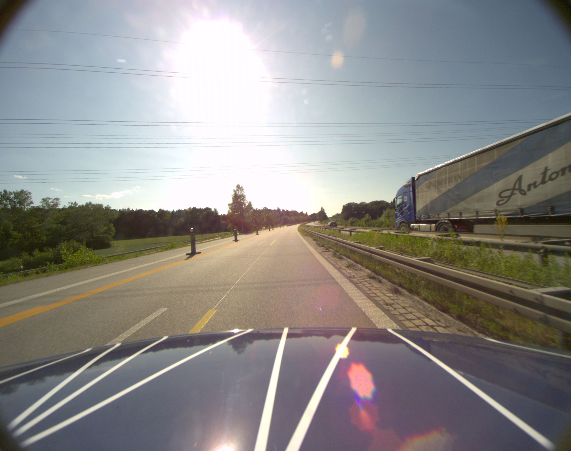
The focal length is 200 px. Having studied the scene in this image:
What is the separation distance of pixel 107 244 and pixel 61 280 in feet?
288

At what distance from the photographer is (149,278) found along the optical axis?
672cm

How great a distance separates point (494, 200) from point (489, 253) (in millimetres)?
6170

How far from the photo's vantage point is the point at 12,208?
68006mm

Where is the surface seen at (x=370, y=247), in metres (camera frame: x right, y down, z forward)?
(2.96, 0.68, 7.06)

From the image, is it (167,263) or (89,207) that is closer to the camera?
(167,263)

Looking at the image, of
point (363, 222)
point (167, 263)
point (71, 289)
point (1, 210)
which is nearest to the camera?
point (71, 289)

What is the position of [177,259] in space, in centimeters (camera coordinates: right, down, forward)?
(-573, 167, 1057)

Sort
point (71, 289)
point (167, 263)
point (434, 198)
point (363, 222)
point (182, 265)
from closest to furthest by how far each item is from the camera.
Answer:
point (71, 289) < point (182, 265) < point (167, 263) < point (434, 198) < point (363, 222)

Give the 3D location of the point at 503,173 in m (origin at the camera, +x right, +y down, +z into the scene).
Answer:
(7.91, -1.97, 7.30)

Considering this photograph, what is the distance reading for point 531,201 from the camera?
650 centimetres

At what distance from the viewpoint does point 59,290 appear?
5764 mm

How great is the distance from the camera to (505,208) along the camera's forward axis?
7.28 meters

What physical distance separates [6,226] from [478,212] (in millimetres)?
123815

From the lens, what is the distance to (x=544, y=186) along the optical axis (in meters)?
6.16

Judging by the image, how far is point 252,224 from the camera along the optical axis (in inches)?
2104

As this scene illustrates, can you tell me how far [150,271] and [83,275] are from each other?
2.41 m

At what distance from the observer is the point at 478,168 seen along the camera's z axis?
27.2ft

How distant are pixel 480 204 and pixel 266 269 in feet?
29.9

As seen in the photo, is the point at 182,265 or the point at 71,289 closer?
the point at 71,289

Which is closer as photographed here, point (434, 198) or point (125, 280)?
point (125, 280)

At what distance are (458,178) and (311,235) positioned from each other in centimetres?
1457

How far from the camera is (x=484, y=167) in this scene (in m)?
8.03
